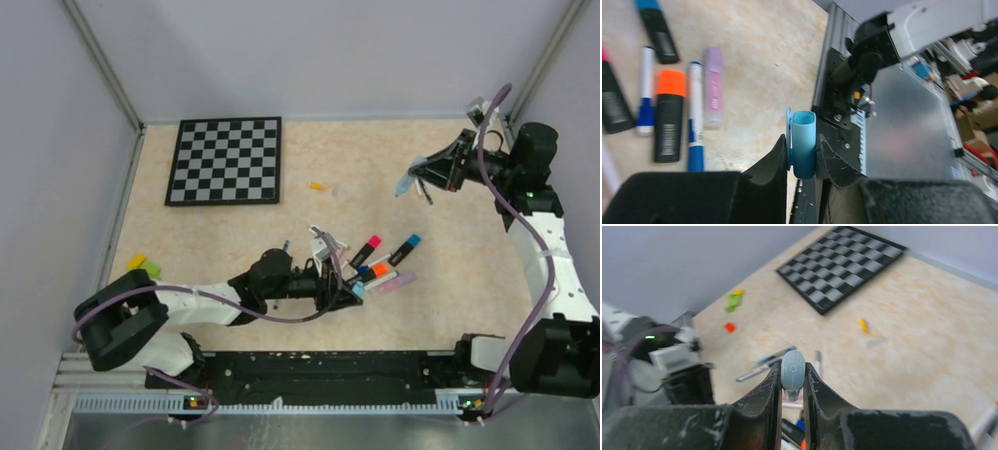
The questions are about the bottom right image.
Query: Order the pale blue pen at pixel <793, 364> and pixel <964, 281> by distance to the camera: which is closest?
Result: pale blue pen at pixel <793, 364>
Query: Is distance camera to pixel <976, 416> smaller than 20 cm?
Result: no
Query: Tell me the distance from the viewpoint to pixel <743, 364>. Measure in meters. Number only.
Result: 0.590
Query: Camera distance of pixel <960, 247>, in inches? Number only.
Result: 18.3
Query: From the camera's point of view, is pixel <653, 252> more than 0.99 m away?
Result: no
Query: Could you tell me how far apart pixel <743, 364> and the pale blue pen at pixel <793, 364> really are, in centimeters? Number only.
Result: 50.4
